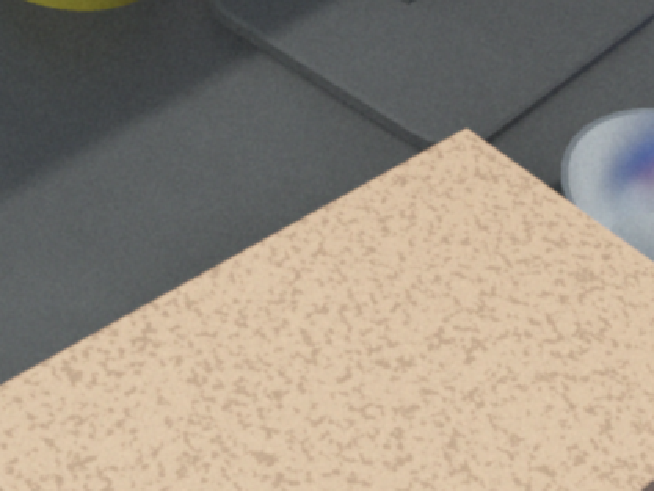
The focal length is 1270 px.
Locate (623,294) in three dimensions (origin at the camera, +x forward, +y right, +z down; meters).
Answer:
(0.465, 0.107, 0.018)

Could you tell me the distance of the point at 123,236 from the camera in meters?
0.531

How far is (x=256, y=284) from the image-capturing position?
43.8 centimetres

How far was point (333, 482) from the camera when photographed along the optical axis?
0.384m

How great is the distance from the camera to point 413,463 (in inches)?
15.52

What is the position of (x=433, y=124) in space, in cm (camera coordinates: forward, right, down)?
(60.4, 5.0, -5.7)

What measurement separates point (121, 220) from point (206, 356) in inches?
5.63

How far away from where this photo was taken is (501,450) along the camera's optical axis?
1.324ft

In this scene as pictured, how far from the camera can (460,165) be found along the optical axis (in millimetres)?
503

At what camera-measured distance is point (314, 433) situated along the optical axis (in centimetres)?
39.6

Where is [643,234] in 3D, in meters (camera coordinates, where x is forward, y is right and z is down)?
(0.580, 0.143, -0.005)

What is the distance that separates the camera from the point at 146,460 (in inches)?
14.89

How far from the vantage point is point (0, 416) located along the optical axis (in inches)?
14.99
